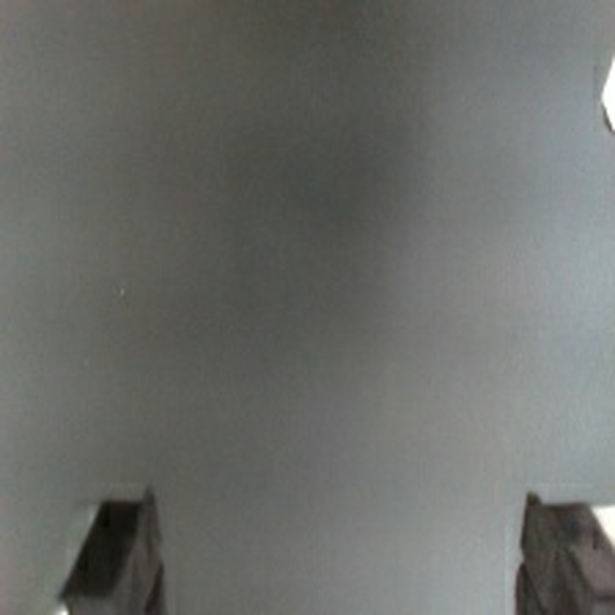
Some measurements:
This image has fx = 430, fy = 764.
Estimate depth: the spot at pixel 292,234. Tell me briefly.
Roughly 0.137 m.
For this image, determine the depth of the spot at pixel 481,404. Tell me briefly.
Roughly 0.144 m.
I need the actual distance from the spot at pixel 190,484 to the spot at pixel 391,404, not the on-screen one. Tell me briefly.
0.072 m
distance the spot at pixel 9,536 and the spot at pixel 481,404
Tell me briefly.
It's about 0.171 m.
